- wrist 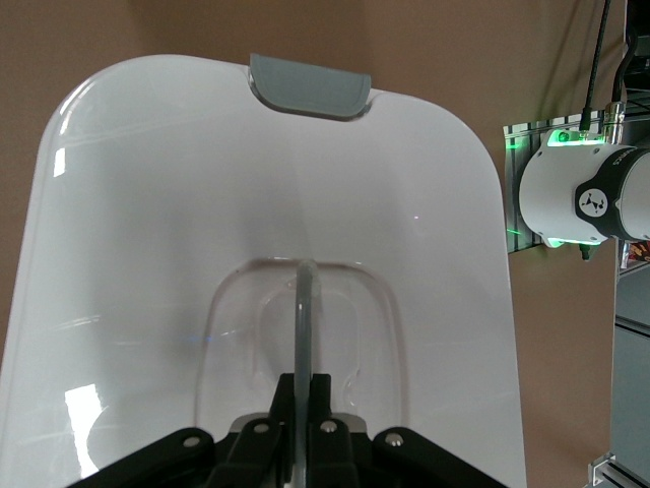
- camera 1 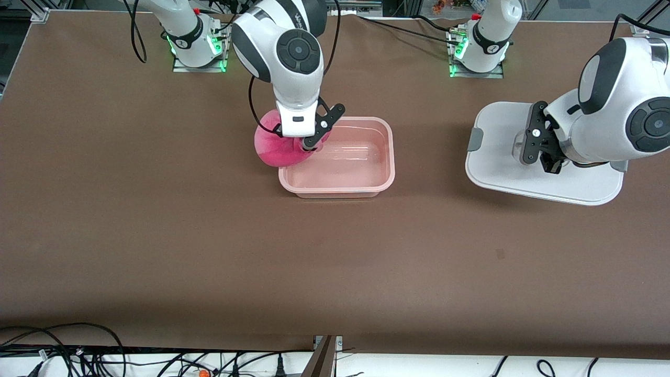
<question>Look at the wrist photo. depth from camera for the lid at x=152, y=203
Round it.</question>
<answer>Its depth is about 0.19 m.</answer>
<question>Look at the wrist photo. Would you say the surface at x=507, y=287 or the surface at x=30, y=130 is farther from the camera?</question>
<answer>I think the surface at x=30, y=130.</answer>
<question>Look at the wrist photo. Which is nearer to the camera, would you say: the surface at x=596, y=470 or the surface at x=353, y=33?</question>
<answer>It's the surface at x=353, y=33.</answer>
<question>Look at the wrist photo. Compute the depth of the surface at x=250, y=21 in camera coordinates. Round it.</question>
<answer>It's 0.42 m away.</answer>
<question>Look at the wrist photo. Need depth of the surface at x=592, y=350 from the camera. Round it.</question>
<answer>Somewhere near 0.75 m.</answer>
